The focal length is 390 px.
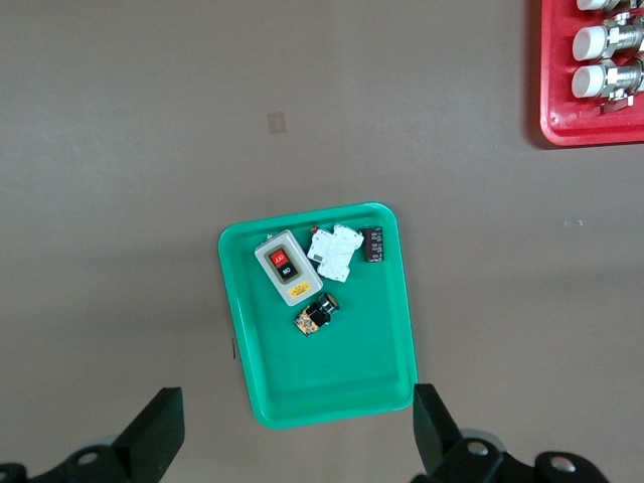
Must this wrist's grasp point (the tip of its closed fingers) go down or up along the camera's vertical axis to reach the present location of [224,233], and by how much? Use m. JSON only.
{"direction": "up", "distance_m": 0.080}

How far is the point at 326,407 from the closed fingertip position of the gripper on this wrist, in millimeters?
505

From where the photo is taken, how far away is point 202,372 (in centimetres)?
63.4

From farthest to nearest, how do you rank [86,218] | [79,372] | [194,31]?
1. [79,372]
2. [86,218]
3. [194,31]

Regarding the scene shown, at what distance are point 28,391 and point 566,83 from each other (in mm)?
969

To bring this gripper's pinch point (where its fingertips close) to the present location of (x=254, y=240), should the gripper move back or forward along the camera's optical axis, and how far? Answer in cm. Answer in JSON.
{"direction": "forward", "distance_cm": 42.6}

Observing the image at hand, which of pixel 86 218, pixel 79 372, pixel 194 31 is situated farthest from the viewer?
pixel 79 372

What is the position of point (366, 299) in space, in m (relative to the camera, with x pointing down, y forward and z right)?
(0.084, 0.613, 0.065)

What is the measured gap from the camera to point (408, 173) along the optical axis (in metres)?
0.59

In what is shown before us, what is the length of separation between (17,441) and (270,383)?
1.436ft

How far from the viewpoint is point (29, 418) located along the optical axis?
0.64m

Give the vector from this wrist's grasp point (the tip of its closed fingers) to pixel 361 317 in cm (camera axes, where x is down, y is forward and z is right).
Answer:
(5.1, 45.4, 6.8)

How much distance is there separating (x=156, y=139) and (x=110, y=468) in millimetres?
555

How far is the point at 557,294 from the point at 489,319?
11.6 centimetres

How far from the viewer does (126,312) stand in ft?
2.02

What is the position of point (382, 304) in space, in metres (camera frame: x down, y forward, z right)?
(0.092, 0.615, 0.091)

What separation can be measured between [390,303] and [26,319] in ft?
1.90

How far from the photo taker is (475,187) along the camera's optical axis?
23.28 inches

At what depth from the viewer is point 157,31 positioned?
54.8cm

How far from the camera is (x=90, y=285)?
1.992 ft

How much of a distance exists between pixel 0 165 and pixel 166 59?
29.6 cm

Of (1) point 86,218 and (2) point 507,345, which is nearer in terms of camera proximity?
(1) point 86,218

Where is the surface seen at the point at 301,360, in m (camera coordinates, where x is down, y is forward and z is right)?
(0.185, 0.629, -0.038)

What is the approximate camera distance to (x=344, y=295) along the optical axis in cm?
61.2

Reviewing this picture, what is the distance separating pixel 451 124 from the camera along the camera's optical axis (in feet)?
1.89

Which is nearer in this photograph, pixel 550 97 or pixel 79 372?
pixel 550 97

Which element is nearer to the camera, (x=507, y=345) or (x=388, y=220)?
(x=388, y=220)
